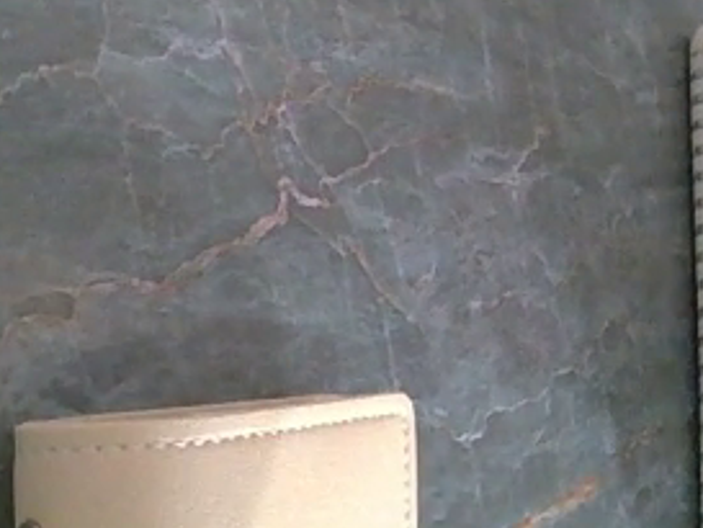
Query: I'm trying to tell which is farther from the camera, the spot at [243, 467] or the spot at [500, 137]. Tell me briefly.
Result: I'd go with the spot at [500, 137].
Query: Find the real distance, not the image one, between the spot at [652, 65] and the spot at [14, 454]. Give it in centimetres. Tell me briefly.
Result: ~27.0 cm
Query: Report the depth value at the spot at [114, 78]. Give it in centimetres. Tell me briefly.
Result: About 16.5 cm from the camera.
